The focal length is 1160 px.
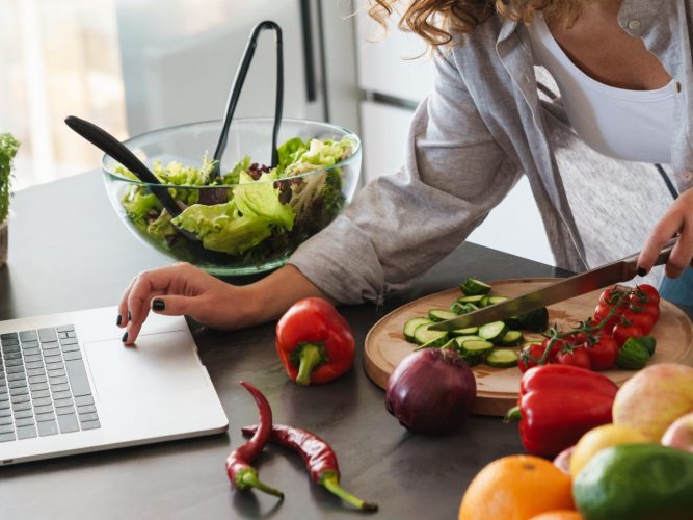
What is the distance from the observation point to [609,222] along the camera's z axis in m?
1.70

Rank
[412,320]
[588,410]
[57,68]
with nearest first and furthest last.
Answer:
[588,410]
[412,320]
[57,68]

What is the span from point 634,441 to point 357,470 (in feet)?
1.25

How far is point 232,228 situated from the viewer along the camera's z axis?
4.83 ft

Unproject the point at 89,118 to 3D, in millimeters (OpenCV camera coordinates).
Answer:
(-714, -396, 3303)

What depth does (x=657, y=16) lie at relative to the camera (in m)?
1.32

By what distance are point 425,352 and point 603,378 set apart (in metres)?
0.18

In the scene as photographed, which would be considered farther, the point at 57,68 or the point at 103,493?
the point at 57,68

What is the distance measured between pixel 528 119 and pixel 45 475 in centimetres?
76

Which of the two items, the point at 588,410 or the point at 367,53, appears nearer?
the point at 588,410

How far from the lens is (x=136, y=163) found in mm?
1513

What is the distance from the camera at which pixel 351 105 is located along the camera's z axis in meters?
3.66

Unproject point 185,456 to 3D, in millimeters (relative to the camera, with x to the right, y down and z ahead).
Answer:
(-151, 185, 1110)

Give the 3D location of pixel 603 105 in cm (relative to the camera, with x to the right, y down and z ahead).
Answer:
(33, -20, 147)

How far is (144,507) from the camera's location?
3.36 ft

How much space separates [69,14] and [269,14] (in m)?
0.61

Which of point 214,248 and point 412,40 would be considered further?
point 412,40

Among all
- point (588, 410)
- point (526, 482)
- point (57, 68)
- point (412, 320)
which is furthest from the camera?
point (57, 68)

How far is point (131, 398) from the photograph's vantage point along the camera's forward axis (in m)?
1.21

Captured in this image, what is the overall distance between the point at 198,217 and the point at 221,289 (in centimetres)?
14

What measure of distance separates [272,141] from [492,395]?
26.8 inches

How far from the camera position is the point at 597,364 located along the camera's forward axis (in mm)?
1154

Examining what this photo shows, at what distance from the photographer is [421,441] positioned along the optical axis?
1.09 m
